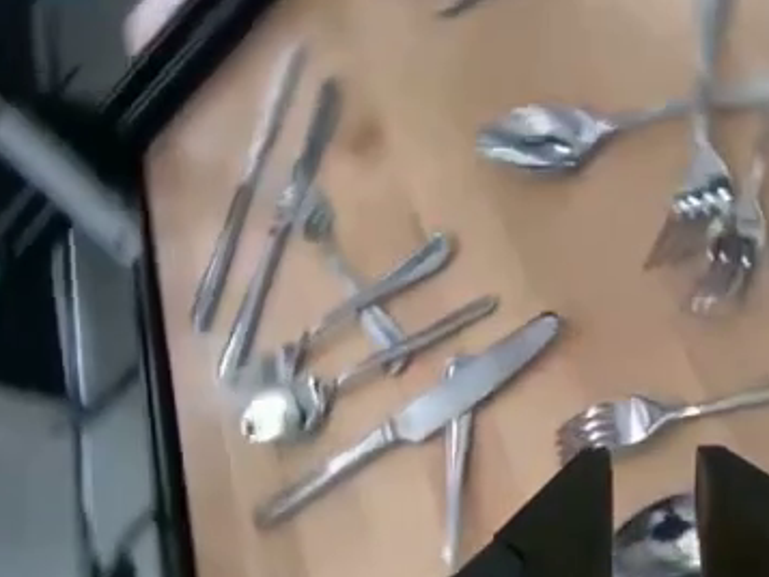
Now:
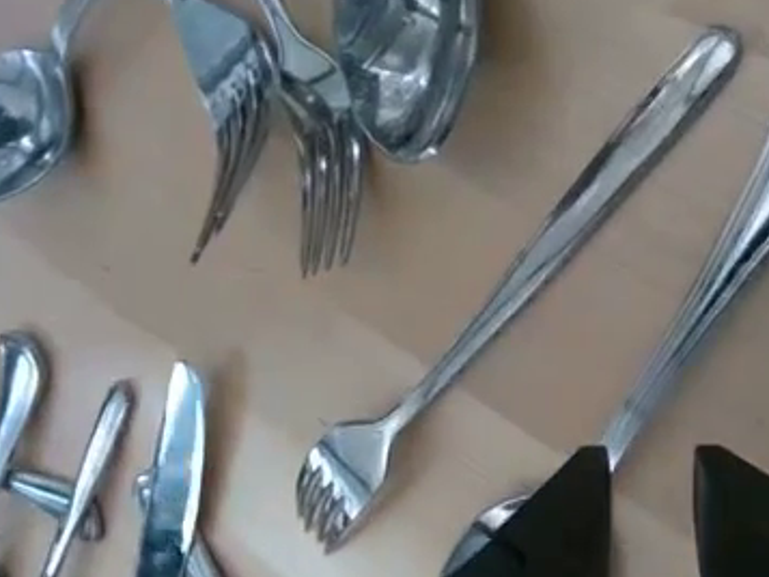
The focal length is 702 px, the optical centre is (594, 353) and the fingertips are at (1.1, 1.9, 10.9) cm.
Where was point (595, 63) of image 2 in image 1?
out of view
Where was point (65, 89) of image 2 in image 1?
[590, 145]
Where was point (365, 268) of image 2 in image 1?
[709, 325]
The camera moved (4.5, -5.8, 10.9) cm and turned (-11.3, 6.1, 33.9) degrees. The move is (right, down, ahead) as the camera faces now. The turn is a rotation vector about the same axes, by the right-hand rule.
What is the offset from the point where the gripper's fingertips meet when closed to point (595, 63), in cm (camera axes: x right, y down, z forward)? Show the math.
Same point in image 1: out of view, so can't triangulate
Depth ≈ 13.8 cm
Right of the camera = (x - centre x) · depth / focal length = (595 - 594) · 13.8 / 702 = 0.0 cm
Down from the camera = (y - centre y) · depth / focal length = (63 - 353) · 13.8 / 702 = -5.7 cm
Offset = (right, down, depth) - fingertips = (0.0, -5.7, 13.8) - (1.1, 1.9, 10.9) = (-1.1, -7.6, 2.9) cm
Between the fingers? no
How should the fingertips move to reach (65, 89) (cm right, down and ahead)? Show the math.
Same point in image 1: (590, 145)
Lens distortion: small
With the camera's turn undone = (590, 145) rotated by (11.3, -6.1, -33.9) degrees = (347, 52)
Parallax in x = 347 - 65 = 282 px
Pixels from centre = 347 - 594 = -247 px
Depth = (focal length · move right - pixels from centre · move ahead) / parallax = (702 · 4.5 - (-247) · 10.9) / 282 = (3159 - (-2692.3)) / 282 = 5851.3 / 282 = 20.7 cm
Right of the camera ≈ -15.8 cm
Down from the camera ≈ -7.9 cm
Offset = (right, down, depth) - fingertips = (-15.8, -7.9, 20.7) - (1.1, 1.9, 10.9) = (-16.9, -9.8, 9.8) cm
Between the fingers? no
